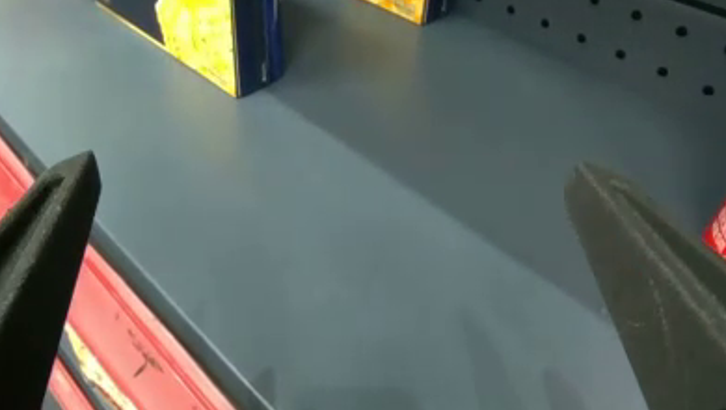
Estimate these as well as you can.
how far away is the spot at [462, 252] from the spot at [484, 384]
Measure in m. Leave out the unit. 0.069
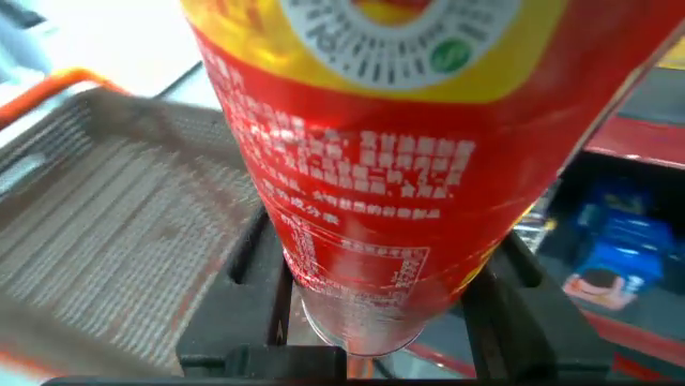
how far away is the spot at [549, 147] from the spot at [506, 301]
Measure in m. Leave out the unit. 0.043
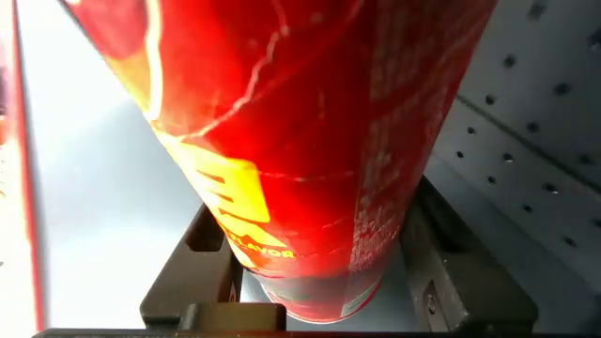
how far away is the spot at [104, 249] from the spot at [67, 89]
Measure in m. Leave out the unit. 0.257
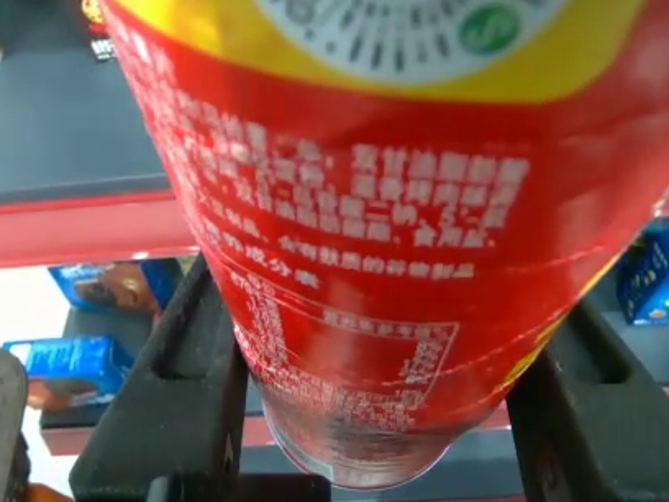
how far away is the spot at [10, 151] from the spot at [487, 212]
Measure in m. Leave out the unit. 0.322
